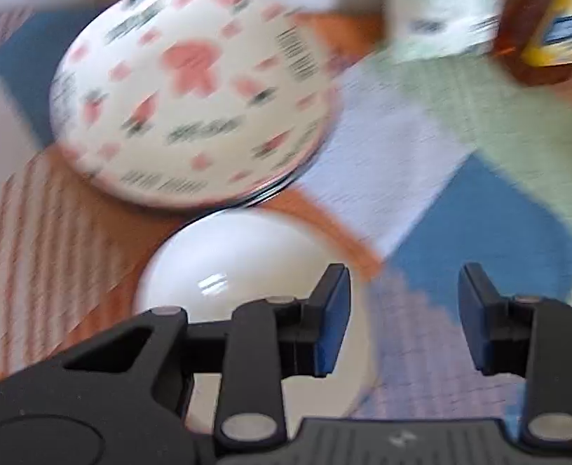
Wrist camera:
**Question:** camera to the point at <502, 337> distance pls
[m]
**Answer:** 0.098 m

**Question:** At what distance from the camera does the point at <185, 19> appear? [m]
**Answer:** 0.396 m

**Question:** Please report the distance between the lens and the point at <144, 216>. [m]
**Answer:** 0.357 m

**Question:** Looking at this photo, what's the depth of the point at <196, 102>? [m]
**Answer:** 0.371 m

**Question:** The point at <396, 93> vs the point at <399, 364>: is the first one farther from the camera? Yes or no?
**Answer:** Yes

